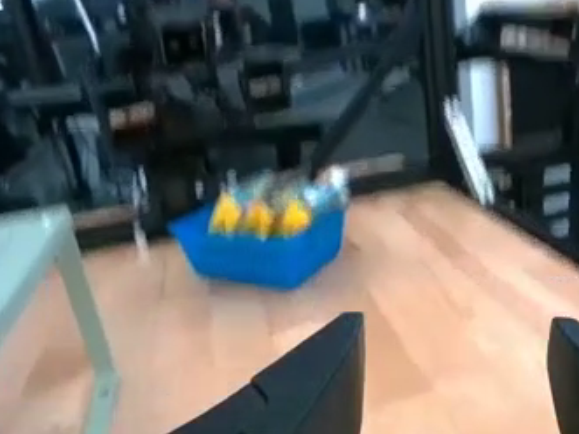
If I'm looking through this camera, how far away is the surface at (378,203)? Use cm. Roughly is fine. Format: JSON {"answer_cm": 68}
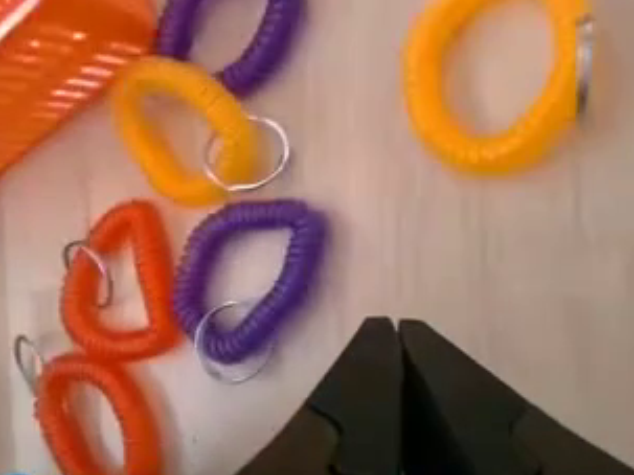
If I'm looking through this camera, how far away is the surface at (427,383)? Use cm. Roughly is fine. Format: JSON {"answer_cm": 8}
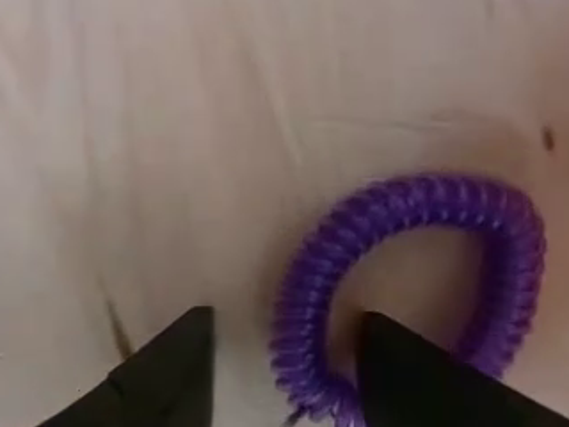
If I'm looking through this camera, how far away is the surface at (344,171)? Use cm. Roughly is fine. Format: JSON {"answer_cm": 12}
